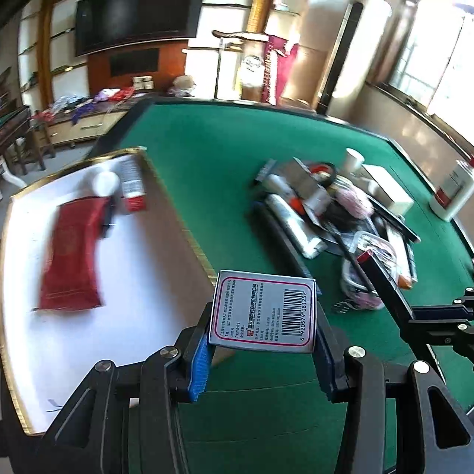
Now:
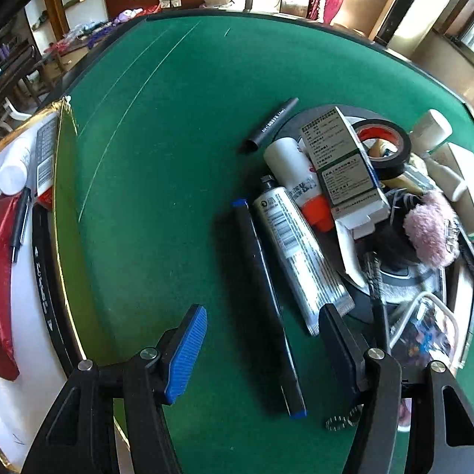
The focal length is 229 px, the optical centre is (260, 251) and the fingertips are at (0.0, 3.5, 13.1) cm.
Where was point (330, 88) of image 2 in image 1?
[289, 149]
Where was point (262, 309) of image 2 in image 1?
[280, 247]
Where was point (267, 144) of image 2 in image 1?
[264, 179]
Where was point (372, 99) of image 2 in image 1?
[317, 152]
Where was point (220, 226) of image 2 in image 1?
[248, 217]
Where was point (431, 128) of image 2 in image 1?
[350, 159]
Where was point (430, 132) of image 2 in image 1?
[349, 161]
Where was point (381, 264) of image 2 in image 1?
[336, 228]
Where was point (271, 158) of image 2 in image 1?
[268, 184]
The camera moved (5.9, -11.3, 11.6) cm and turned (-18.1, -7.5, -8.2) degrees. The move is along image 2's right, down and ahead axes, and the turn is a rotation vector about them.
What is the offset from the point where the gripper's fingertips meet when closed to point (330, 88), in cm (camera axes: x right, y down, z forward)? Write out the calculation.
Match in image 1: (289, 149)
Lens distortion: too large to triangulate
Depth by eye ≈ 19.1 cm
Right of the camera ≈ 7.5 cm
Down from the camera ≈ -17.4 cm
From the fingertips = (right, down, depth) - fingertips = (7.5, -17.4, 19.1) - (0.0, 3.5, 13.1) = (7.5, -20.9, 6.0) cm
Between the fingers? no
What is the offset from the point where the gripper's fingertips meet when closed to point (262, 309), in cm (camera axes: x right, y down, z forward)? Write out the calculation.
Match in image 1: (280, 247)
Lens distortion: small
Without the rotation = (280, 247) rotated by (18.1, 7.5, 8.2) degrees = (319, 176)
Disparity in y = 176 - 309 = -133 px
Pixels from centre = 176 - 251 = -75 px
Depth = (focal length · move down - pixels from centre · move ahead) / disparity = (229 · (-11.3) - (-75) · 11.6) / (-133) = (-2587.7 - (-870)) / (-133) = -1717.7 / (-133) = 12.9 cm
Right of the camera = (x - centre x) · depth / focal length = (262 - 260) · 12.9 / 229 = 0.1 cm
Down from the camera = (y - centre y) · depth / focal length = (309 - 251) · 12.9 / 229 = 3.3 cm
From the fingertips = (right, down, depth) - fingertips = (0.1, 3.3, 12.9) - (0.0, 3.5, 13.1) = (0.1, -0.2, -0.2) cm
Between the fingers? yes
